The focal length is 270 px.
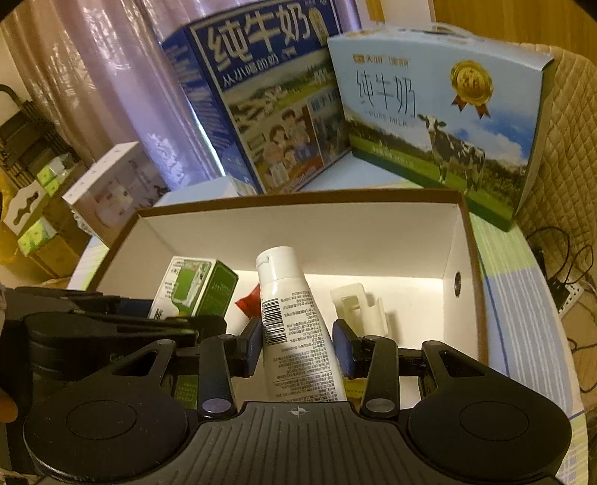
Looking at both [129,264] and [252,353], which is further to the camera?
[129,264]

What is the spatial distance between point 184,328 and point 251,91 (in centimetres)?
27.4

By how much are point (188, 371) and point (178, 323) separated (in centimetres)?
5.6

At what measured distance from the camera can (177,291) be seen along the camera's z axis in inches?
7.76

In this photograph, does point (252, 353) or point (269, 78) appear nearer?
point (252, 353)

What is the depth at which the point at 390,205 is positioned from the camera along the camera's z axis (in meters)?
0.20

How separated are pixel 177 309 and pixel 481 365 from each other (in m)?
0.19

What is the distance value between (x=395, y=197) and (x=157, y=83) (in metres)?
1.40

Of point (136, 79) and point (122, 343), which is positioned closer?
point (122, 343)

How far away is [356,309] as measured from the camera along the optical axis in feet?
0.79

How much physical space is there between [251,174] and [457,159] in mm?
255

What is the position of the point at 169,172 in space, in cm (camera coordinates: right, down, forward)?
(-75.9, -50.7, 146.2)

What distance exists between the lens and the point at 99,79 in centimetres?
95.4

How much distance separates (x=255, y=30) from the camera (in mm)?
237

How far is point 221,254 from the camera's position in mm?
324

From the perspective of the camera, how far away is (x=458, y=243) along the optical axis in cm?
19.1

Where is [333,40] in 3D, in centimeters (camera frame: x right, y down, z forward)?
(4.5, -28.5, 28.1)

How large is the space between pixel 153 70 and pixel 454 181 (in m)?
1.38

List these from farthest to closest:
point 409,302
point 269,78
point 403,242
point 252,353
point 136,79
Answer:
point 136,79
point 269,78
point 409,302
point 403,242
point 252,353

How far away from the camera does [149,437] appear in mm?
42

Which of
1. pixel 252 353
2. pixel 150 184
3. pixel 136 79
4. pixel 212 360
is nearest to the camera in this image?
pixel 212 360

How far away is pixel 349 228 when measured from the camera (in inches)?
9.30

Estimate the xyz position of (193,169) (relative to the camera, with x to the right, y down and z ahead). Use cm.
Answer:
(-58.5, -49.4, 142.0)
